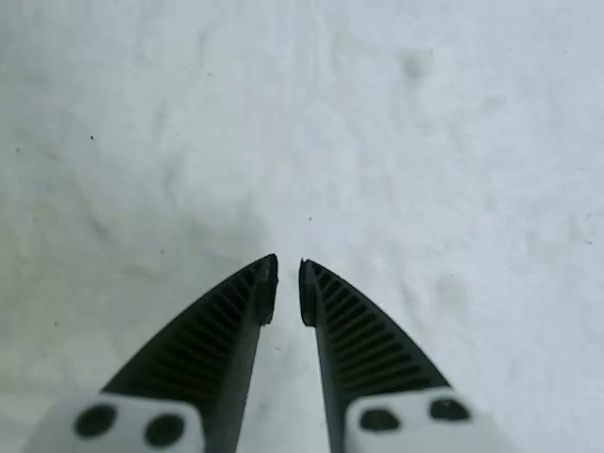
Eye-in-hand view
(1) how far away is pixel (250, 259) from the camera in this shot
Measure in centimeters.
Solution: approximately 15.7 centimeters
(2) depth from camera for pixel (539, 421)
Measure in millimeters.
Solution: approximately 163 millimeters
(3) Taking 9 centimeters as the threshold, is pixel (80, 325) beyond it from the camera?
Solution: yes
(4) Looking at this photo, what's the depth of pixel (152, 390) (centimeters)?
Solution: approximately 8.4 centimeters
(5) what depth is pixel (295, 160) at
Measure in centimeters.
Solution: approximately 15.7 centimeters
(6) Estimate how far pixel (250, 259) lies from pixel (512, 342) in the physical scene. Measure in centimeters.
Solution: approximately 10.4 centimeters
